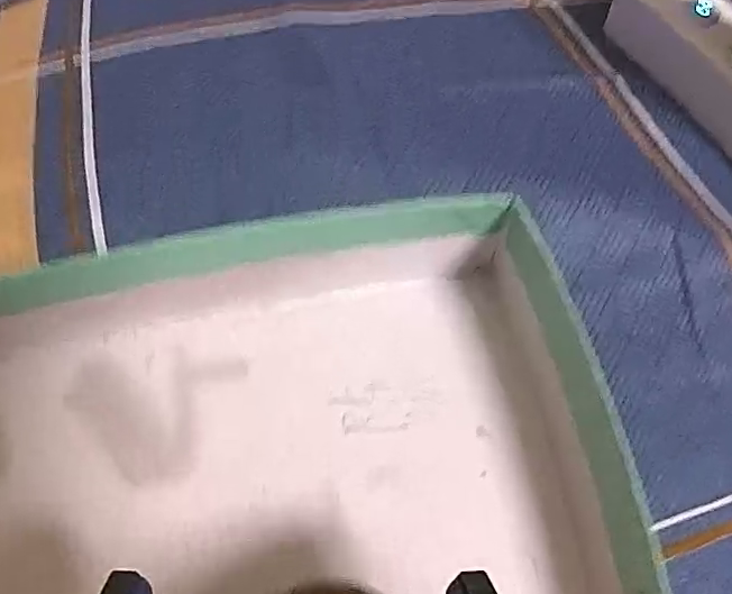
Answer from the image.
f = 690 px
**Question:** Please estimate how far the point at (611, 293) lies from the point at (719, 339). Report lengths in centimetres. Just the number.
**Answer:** 3.7

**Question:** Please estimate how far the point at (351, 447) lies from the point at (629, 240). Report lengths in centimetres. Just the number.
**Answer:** 10.9

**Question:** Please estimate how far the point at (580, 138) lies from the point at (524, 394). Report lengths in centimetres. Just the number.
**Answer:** 10.5

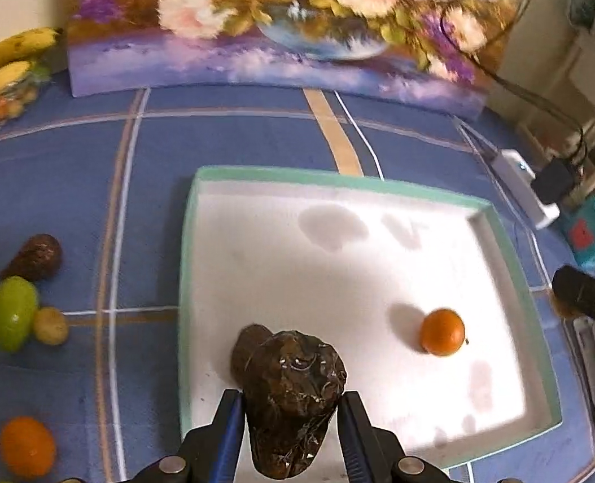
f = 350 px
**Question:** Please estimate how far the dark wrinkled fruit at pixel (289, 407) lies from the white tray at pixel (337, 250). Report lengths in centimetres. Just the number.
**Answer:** 18.5

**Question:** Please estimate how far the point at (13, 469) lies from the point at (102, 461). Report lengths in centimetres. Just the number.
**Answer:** 5.9

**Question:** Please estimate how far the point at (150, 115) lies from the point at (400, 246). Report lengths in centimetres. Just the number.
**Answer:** 28.1

